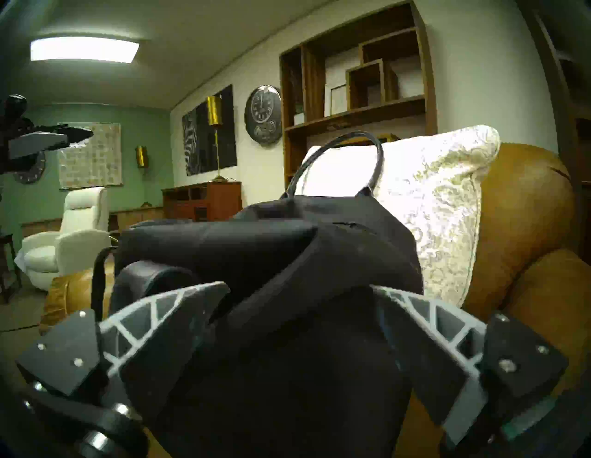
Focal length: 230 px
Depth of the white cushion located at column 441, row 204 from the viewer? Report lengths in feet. 1
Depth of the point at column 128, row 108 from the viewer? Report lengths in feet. 11
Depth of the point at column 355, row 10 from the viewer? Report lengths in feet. 5
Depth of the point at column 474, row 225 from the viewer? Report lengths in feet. 1
